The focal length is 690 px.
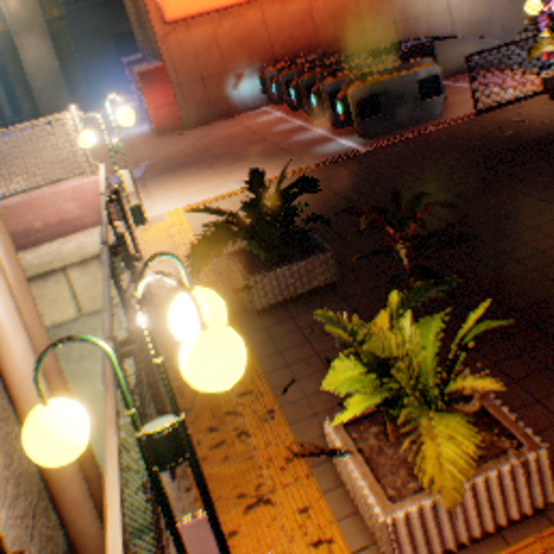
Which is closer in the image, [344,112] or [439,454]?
[439,454]

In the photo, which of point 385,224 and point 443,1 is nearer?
point 385,224

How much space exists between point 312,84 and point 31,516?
1348 centimetres

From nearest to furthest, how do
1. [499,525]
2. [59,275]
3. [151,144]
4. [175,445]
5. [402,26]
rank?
[175,445]
[499,525]
[59,275]
[151,144]
[402,26]

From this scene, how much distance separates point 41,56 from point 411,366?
1197 inches

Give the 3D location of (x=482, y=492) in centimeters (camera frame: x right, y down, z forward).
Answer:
(116, 117, 408)

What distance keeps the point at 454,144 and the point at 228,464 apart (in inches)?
309

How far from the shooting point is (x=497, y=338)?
603cm

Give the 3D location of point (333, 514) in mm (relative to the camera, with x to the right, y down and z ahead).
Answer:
(377, 1485, 4761)

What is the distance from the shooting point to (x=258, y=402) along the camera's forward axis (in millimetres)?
6136

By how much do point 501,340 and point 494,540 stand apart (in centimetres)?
211

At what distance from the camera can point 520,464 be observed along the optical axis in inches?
159

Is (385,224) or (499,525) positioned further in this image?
(385,224)

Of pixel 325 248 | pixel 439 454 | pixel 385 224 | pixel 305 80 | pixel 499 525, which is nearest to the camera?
pixel 439 454

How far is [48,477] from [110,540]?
96cm

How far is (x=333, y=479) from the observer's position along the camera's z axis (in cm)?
505

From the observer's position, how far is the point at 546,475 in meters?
4.17

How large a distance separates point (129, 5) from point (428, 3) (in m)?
12.4

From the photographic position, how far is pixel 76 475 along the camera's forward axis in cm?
421

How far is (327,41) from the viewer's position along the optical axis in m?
20.3

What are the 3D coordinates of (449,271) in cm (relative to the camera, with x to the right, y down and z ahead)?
(185, -10, 737)

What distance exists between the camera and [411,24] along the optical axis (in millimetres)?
20711

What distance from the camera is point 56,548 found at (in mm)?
4767
